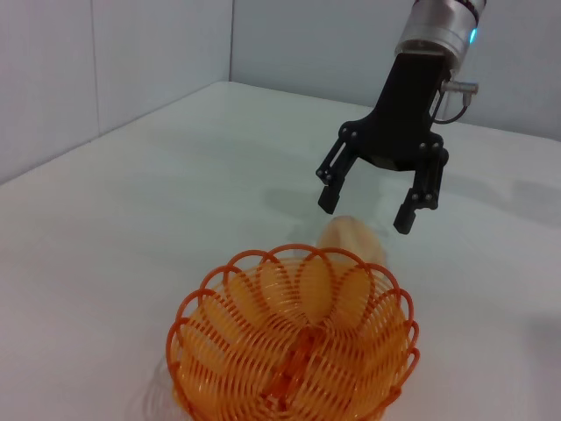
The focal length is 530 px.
What's the range from the camera to the surface at (x=263, y=96) in millimeters? Roughly is fine. Digits only. 903
in the picture how much farther away the surface at (x=273, y=58) is than the surface at (x=265, y=277)
In millimeters, please. Roughly is fine. Digits only. 554
farther from camera: the surface at (x=201, y=344) or the surface at (x=521, y=55)? surface at (x=521, y=55)
The surface at (x=275, y=17) is how far from the camera in millimeters? Roughly is fine. Digits only. 911
